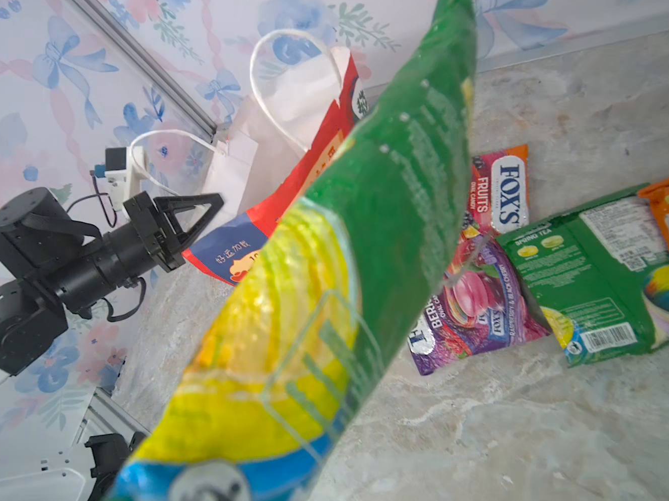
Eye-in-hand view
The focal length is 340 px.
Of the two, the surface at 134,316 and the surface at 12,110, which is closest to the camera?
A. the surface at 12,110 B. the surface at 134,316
A
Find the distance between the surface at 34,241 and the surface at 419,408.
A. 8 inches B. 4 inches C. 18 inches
C
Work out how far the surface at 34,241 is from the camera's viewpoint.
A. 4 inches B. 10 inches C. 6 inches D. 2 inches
B
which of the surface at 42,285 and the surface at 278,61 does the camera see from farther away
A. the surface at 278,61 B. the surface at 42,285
A
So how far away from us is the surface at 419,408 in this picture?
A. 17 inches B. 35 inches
A
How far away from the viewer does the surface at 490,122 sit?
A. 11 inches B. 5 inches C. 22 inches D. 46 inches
C
